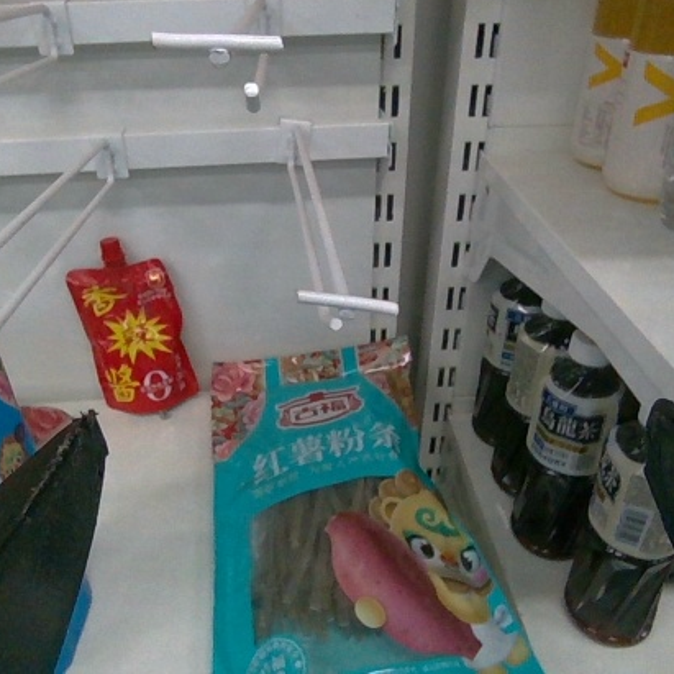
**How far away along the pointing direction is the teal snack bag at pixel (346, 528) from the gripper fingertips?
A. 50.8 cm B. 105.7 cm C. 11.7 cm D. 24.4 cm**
D.

